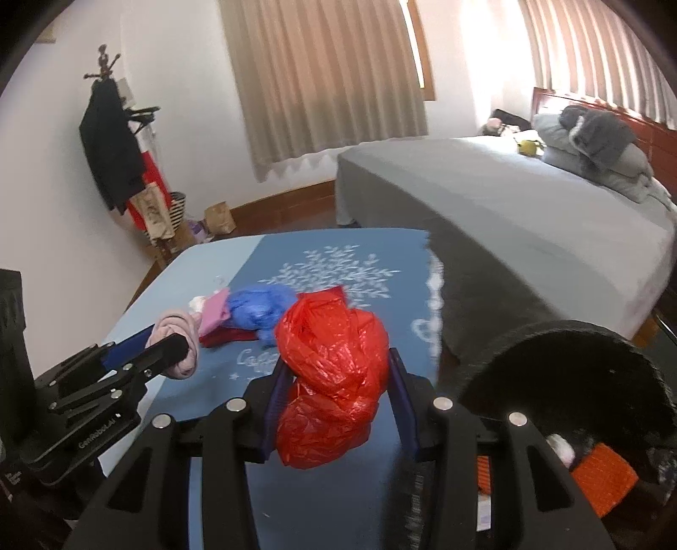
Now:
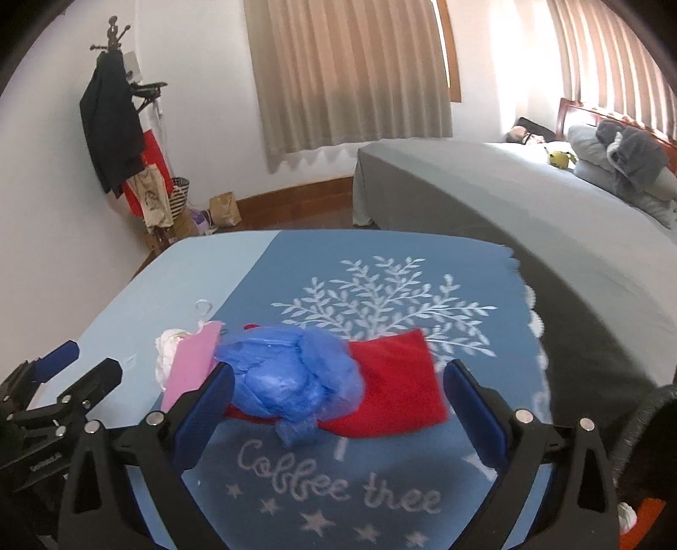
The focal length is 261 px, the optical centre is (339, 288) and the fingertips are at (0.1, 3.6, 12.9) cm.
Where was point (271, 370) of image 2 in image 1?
[254, 302]
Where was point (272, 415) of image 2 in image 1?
[254, 327]
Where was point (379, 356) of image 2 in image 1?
[315, 299]
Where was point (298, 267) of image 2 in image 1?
[276, 258]
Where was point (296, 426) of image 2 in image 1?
[267, 332]
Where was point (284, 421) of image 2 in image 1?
[260, 330]
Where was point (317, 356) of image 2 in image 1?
[279, 294]
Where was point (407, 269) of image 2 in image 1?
[345, 252]
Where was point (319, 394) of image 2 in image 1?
[278, 315]
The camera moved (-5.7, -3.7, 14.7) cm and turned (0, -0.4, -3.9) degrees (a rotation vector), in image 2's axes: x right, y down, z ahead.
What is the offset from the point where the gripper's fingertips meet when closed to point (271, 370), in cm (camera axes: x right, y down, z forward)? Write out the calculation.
Match in image 1: (254, 302)
Lens distortion: small
Corrected for the turn = (254, 302) rotated by (0, 0.4, 3.9) degrees = (255, 296)
Parallax in y = 296 − 370 = -74 px
Pixels from centre = 296 − 288 = 8 px
Depth = (focal length × move down − pixels from centre × move ahead) / parallax = (261 × (-3.7) − 8 × 14.7) / (-74) = (-965.7 − 117.6) / (-74) = -1083.3 / (-74) = 14.6 cm
Right of the camera ≈ -4.0 cm
Down from the camera ≈ 4.9 cm
From the fingertips = (right, down, depth) − fingertips = (-4.0, 4.9, 14.6) − (0.1, 3.6, 12.9) = (-4.1, 1.3, 1.7) cm
Would closing now pinch that exact spot? maybe
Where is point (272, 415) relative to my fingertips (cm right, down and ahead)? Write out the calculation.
Match in image 1: (254, 327)
Lens distortion: too large to triangulate
Depth by eye ≈ 13.5 cm
Right of the camera ≈ -3.9 cm
Down from the camera ≈ 7.4 cm
From the fingertips = (right, down, depth) − fingertips = (-3.9, 7.4, 13.5) − (0.1, 3.6, 12.9) = (-4.0, 3.8, 0.6) cm
Would closing now pinch that exact spot? no
